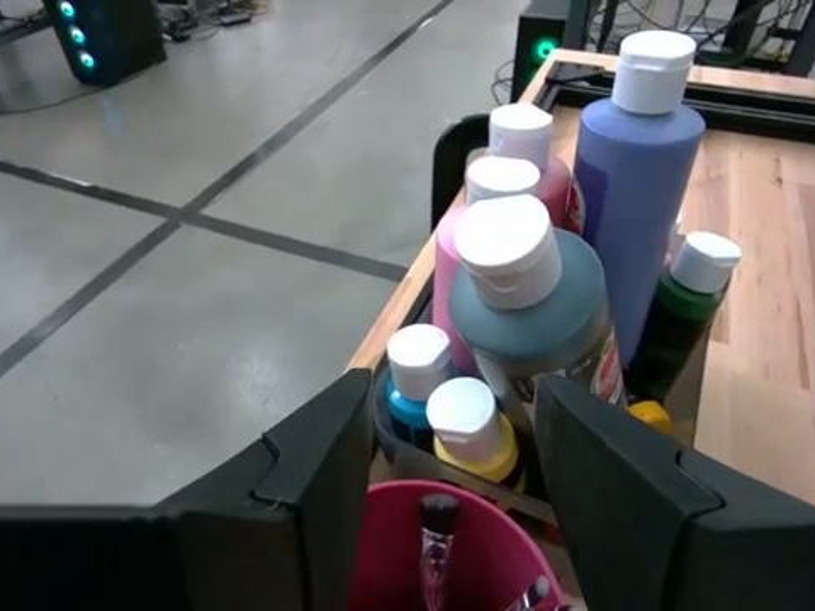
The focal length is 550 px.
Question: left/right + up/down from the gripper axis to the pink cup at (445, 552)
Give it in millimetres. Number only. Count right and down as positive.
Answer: [2, 69]

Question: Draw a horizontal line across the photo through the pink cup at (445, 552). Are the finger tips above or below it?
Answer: above

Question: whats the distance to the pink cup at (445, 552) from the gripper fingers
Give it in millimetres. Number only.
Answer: 76

